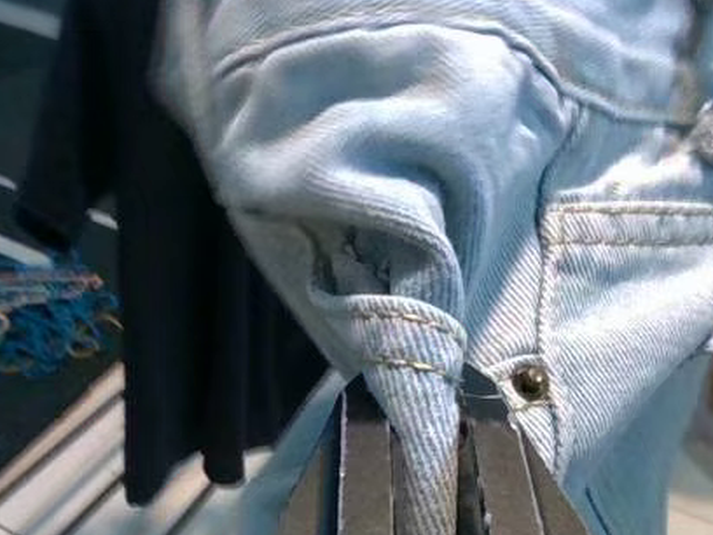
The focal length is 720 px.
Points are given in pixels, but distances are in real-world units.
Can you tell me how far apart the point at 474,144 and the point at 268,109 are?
0.113 feet

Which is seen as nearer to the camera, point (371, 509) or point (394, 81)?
point (371, 509)

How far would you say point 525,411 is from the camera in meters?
0.113

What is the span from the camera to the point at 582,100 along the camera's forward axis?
0.446 feet

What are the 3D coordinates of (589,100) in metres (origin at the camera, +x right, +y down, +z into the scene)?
(0.045, -0.032, 0.137)

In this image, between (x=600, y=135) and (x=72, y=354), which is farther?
(x=72, y=354)

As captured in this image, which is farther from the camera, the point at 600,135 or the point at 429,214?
the point at 600,135

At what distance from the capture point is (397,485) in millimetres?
77

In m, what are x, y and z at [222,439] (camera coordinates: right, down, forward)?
(-0.153, 0.197, 0.805)

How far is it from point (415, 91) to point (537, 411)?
55mm

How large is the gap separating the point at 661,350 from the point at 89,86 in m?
0.575

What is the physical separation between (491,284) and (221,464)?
758mm

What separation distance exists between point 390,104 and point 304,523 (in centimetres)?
6.5

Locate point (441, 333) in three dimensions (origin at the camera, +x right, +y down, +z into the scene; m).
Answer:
(0.010, 0.008, 0.086)

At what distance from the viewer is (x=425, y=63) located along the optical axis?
0.114 meters

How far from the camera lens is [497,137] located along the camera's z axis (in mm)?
116

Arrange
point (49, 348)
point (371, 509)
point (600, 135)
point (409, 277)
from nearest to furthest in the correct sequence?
point (371, 509) < point (409, 277) < point (600, 135) < point (49, 348)

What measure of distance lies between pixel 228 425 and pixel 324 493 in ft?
2.466

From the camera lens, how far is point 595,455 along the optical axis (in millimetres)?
121

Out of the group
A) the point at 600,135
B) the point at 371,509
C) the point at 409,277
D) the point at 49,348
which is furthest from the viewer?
the point at 49,348

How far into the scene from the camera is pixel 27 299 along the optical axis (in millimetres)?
1225

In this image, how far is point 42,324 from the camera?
1187 mm

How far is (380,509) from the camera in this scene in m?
0.070
